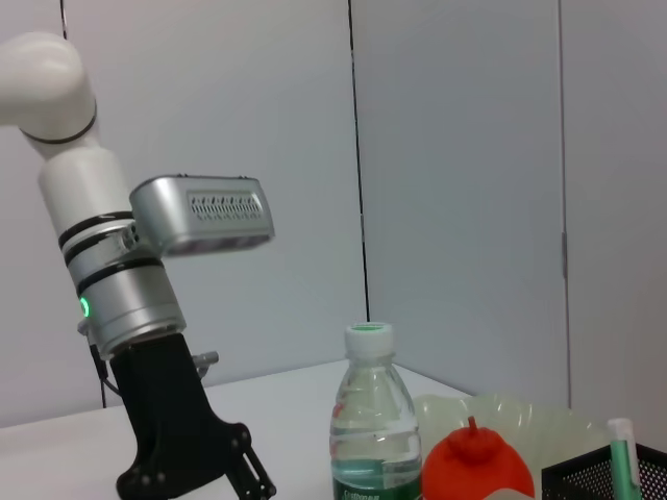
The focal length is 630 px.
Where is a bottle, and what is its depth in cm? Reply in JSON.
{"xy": [364, 427], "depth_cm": 39.7}
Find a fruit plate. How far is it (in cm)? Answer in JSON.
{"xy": [547, 427], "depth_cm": 57.9}
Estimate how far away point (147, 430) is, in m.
0.39
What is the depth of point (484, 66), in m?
0.72
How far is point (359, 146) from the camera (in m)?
0.98
